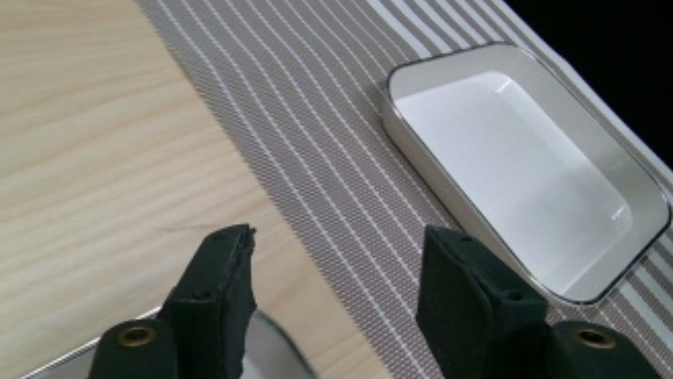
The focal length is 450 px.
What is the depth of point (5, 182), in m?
0.16
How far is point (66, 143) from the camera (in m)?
0.17
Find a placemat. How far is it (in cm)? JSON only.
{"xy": [289, 56], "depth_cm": 24.2}
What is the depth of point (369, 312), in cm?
18.2
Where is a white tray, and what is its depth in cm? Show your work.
Position in the image: (544, 188)
Edges: (423, 62), (625, 271)
Apparent size = √((625 − 423)² + (271 − 62)²) = 291 px
Real size ≈ 16.3 cm
Distance from the camera = focal length × real size ÷ apparent size = 450 × 16.3 ÷ 291 = 25.2 cm
